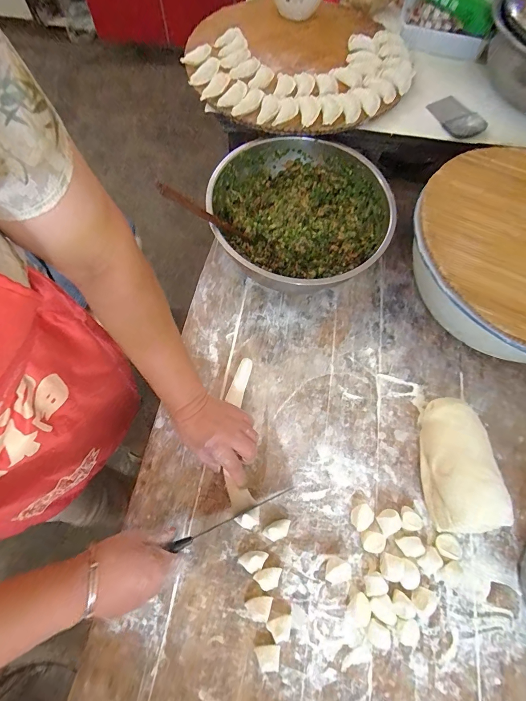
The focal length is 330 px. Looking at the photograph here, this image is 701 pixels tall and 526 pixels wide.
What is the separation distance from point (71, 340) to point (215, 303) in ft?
0.780

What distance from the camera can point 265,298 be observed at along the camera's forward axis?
60.7cm

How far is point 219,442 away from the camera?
437mm

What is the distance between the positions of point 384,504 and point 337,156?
587 millimetres

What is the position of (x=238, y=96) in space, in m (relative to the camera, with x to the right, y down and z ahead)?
(-0.043, -0.449, 0.578)

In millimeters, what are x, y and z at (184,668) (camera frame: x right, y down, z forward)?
(-95, 386, 413)

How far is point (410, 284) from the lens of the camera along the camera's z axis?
23.69 inches

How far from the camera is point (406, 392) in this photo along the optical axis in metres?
0.540

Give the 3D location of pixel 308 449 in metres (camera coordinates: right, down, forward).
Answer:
(0.068, 0.149, 0.506)

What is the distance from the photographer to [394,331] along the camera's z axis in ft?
1.885

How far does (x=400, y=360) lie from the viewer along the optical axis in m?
0.557

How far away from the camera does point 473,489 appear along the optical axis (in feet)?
1.357

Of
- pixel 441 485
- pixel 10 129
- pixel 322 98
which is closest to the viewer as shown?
pixel 10 129

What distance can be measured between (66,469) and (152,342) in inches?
10.30

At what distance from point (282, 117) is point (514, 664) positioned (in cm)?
85.8

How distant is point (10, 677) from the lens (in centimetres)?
91.3

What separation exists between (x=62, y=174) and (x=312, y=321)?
0.422 m

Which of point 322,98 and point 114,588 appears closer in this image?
point 114,588

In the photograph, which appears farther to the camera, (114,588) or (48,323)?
(48,323)

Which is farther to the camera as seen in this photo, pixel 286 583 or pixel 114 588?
pixel 286 583

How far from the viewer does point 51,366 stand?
39.8 cm

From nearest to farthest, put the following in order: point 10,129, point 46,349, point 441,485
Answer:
point 10,129 < point 46,349 < point 441,485

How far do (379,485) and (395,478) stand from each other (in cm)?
2.7
